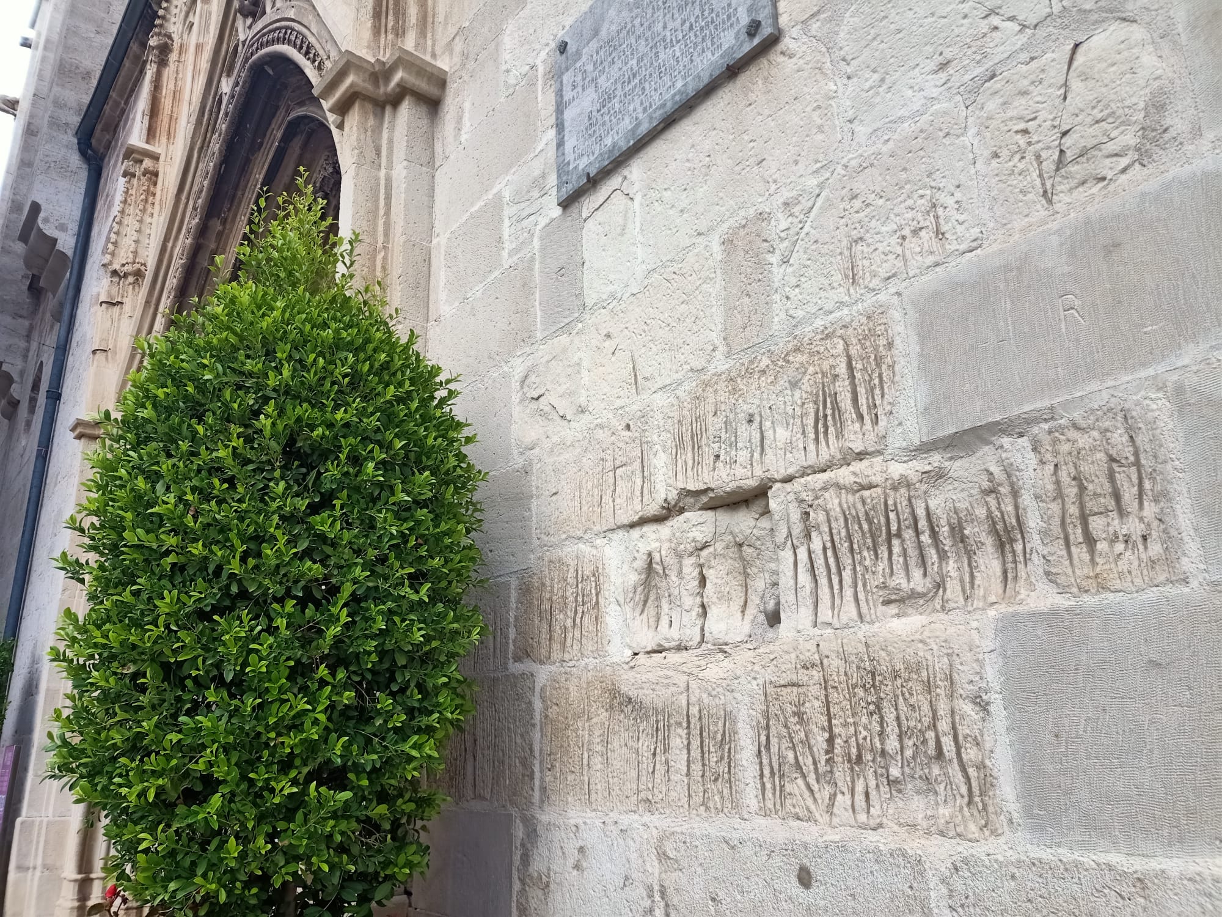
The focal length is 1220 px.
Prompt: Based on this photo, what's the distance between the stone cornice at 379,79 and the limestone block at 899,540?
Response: About 2.51 metres.

